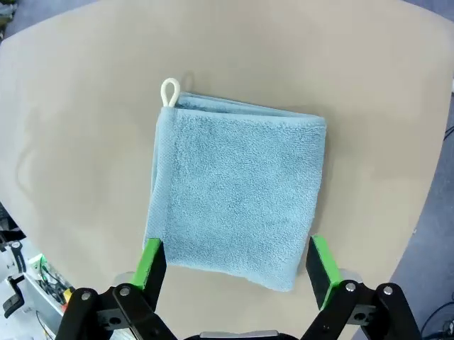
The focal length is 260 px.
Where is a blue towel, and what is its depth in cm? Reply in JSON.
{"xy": [237, 171], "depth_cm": 25.1}
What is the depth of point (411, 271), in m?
0.930
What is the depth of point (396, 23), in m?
0.173
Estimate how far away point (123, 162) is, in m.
0.333
